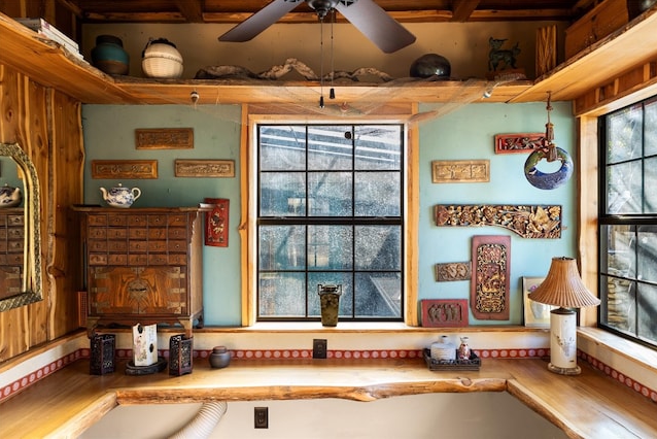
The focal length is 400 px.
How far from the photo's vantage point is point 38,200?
2371 mm

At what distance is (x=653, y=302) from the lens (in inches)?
88.8

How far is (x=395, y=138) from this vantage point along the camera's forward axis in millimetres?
2960

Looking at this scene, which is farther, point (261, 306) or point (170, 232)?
point (261, 306)

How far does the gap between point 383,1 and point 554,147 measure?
58.2 inches

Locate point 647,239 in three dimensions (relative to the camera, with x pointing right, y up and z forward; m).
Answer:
(1.83, -0.12, 2.31)

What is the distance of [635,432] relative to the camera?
1.80 m

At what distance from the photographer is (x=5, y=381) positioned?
84.6 inches

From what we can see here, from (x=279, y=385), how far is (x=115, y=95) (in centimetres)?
210

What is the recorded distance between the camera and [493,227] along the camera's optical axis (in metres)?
2.80

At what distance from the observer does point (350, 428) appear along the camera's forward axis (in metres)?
2.74

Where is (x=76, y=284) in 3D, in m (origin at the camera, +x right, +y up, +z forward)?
(-1.72, -0.45, 2.74)

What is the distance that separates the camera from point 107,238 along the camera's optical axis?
251 cm

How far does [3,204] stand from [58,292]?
0.69 meters

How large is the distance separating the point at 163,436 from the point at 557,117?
346 cm

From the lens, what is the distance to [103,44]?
248 cm

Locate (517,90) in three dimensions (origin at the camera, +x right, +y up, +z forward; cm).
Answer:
(120, 82, 255)

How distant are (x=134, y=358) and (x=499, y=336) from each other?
2.41 m

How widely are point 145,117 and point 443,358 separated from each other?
8.46 ft
